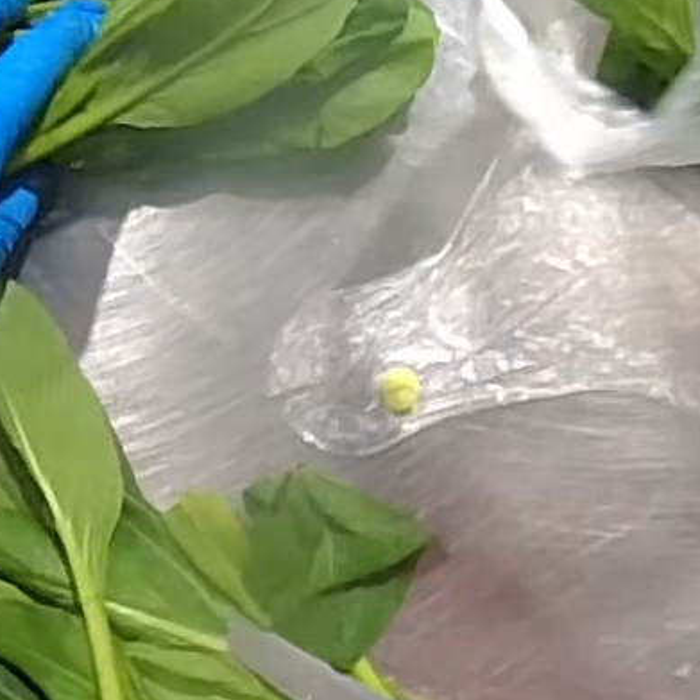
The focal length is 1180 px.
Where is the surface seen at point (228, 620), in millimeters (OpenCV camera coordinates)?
(-49, 107, 471)

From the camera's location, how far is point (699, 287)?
0.49 metres

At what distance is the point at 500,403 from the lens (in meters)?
0.49

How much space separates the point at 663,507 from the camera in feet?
1.60

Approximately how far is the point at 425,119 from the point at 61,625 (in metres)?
0.25

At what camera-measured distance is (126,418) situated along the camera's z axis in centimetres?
49.8

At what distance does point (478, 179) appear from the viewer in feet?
1.60

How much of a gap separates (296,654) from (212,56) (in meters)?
0.23

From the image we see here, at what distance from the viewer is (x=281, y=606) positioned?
47.6cm

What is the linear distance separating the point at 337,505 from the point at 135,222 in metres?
0.14

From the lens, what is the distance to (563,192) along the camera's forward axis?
1.593ft

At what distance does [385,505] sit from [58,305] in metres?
0.16

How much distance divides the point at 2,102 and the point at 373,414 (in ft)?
0.63

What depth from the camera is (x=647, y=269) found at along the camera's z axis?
48.8cm

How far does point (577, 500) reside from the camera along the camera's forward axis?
49.0 centimetres

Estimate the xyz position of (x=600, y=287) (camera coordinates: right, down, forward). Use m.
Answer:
(0.097, -0.026, 0.488)

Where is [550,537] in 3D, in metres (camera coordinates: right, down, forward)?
(0.077, 0.074, 0.491)

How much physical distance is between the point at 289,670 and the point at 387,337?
137mm
